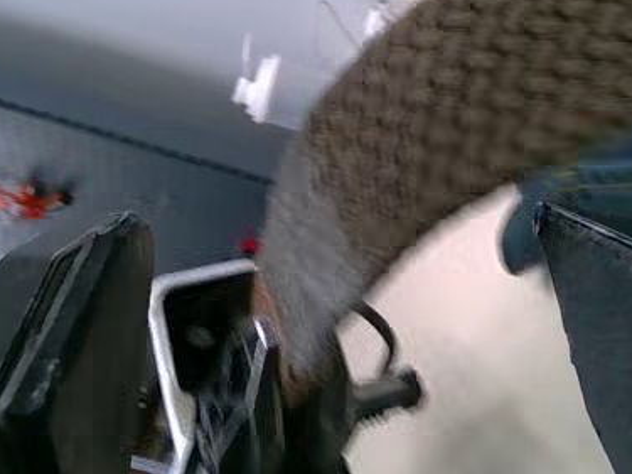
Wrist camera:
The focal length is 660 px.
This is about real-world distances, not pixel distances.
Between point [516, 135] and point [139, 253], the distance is 0.05 m.
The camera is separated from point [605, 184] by 0.23 m.
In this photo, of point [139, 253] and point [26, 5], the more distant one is point [26, 5].
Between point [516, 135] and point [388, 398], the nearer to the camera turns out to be point [516, 135].
